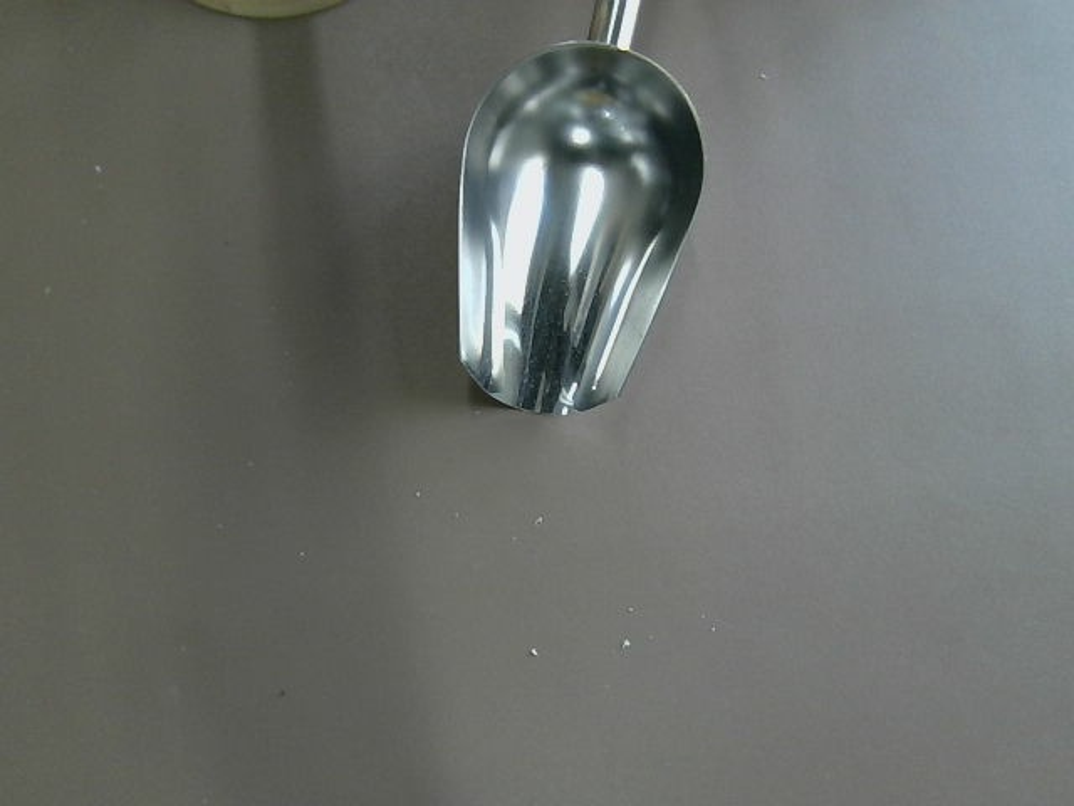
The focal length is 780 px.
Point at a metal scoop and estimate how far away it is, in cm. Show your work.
Position in the image: (579, 244)
Edges: (581, 41), (581, 410)
Size in the image = 410 - 41 = 369 px
Physical size ~ 14.7 cm
Distance from the camera = focal length * physical size / size in the image = 780 * 14.7 / 369 = 31.1 cm
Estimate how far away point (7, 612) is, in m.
0.320
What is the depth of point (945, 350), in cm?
35.3
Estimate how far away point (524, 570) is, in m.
0.334
